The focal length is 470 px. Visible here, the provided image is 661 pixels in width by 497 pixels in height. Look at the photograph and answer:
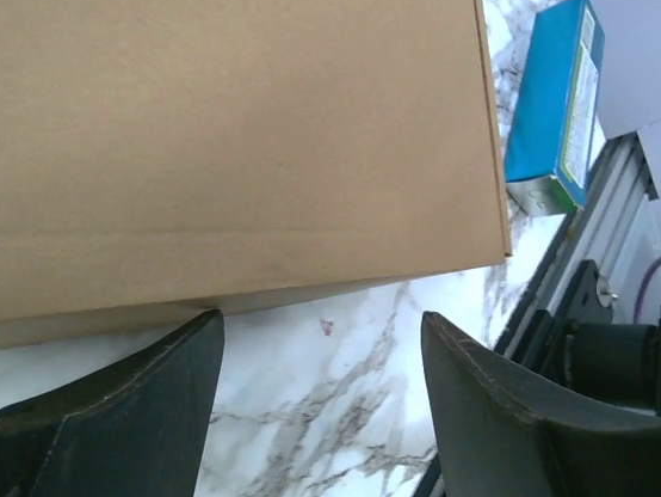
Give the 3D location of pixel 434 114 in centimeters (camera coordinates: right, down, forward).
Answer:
(4.2, -5.4, 18.9)

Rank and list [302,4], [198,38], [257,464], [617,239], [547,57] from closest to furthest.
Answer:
[198,38]
[302,4]
[257,464]
[547,57]
[617,239]

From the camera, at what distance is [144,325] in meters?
0.16

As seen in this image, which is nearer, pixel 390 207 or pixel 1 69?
pixel 1 69

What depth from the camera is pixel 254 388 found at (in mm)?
192

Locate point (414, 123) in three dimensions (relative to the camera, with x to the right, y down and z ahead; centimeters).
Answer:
(3.2, -4.8, 18.0)

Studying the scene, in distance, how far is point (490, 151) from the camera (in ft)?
0.70

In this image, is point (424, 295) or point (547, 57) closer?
point (424, 295)

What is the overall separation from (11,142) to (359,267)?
3.79 inches

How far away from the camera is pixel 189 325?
129 millimetres

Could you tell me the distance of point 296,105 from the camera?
0.14 m

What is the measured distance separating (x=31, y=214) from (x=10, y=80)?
2.7cm

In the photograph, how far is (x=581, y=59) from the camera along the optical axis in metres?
0.36

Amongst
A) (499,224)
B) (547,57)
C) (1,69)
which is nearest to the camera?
(1,69)

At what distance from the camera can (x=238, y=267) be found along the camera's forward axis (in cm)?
12.2

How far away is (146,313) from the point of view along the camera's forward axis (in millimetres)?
126

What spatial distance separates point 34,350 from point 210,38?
108 millimetres

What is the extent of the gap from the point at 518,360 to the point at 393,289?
141 mm

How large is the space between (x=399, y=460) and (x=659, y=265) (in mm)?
489

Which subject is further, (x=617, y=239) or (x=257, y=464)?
(x=617, y=239)

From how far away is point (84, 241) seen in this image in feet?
0.33

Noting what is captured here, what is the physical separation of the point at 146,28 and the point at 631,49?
53.1cm

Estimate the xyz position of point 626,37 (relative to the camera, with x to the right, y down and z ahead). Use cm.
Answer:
(30.4, -21.5, 47.4)
